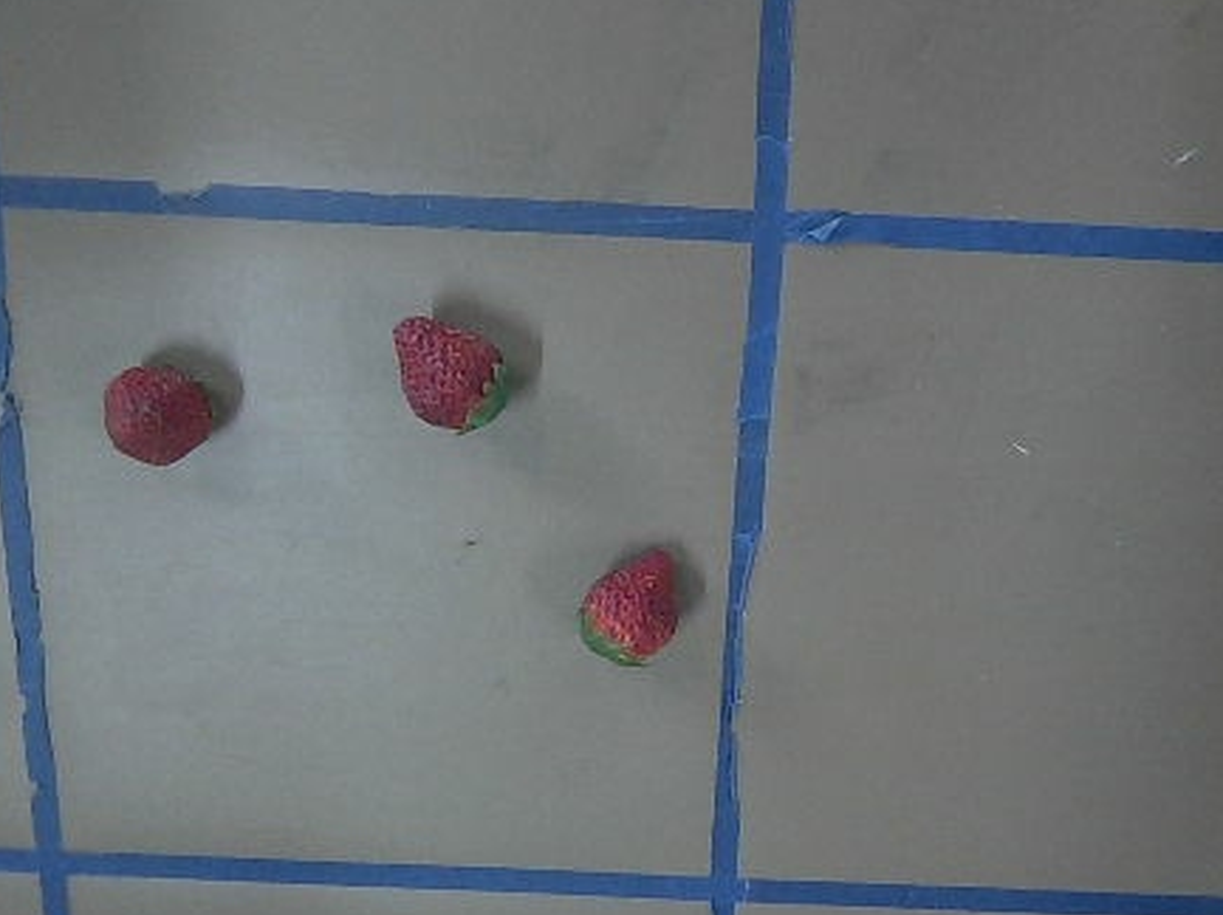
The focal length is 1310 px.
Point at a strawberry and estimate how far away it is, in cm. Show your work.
Location: (456, 377)
Edges: (444, 326), (463, 431)
Apparent span = √((463 − 444)² + (431 − 326)²) = 107 px
Real span ≈ 3.2 cm
Distance = focal length × real span / apparent span = 1310 × 3.2 / 107 = 39.2 cm
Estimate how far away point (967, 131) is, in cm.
40.0
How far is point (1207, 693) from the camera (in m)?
0.46
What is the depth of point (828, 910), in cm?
48.0
